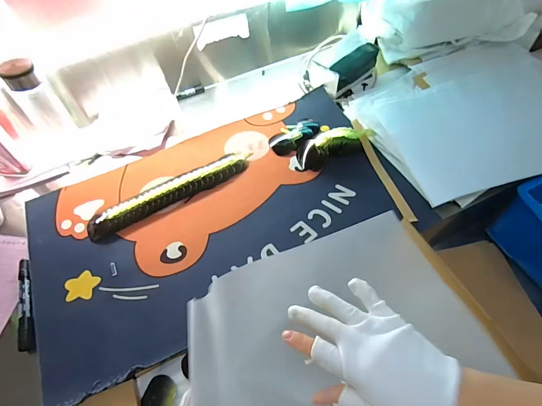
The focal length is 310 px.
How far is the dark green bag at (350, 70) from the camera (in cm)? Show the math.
Opposite edges: (376, 44), (337, 92)
Physical size across the view ≈ 14.5 cm
Apparent size = √((376 − 337)² + (92 − 44)²) = 62 px
Depth = focal length × physical size ÷ apparent size = 310 × 14.5 ÷ 62 = 72.5 cm
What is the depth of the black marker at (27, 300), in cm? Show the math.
Opposite edges: (27, 260), (27, 352)
Physical size across the view ≈ 15.6 cm
Apparent size = 352 − 260 = 92 px
Depth = focal length × physical size ÷ apparent size = 310 × 15.6 ÷ 92 = 52.6 cm
